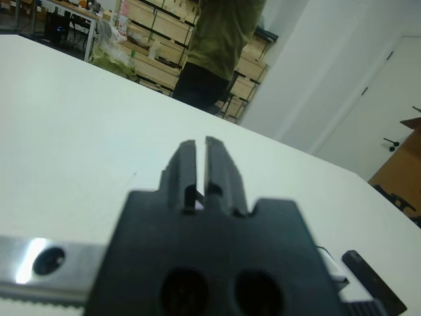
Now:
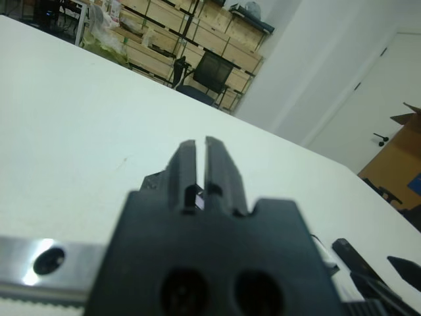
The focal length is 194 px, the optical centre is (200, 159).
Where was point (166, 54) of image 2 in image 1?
[172, 65]
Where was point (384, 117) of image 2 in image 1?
[394, 121]
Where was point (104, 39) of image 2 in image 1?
[113, 53]
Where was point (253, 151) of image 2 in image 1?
[258, 159]
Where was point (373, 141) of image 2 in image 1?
[383, 146]
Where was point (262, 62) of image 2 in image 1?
[266, 69]
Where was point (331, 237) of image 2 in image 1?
[341, 249]
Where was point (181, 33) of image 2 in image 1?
[186, 44]
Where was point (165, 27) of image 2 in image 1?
[171, 39]
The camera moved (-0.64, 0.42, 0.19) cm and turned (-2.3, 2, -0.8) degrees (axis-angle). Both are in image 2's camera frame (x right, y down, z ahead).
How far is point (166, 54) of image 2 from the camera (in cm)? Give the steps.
In image 1: (172, 65)
Lens distortion: small
Without the rotation = (172, 65) rotated by (2.3, -2, 0.8) degrees = (166, 54)
Shift in x = 166 − 166 = 0 px, too small to triangulate
Estimated depth ≈ 292.1 cm
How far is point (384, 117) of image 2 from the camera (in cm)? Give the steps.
In image 1: (394, 121)
Lens distortion: too large to triangulate
Estimated depth ≈ 246.6 cm
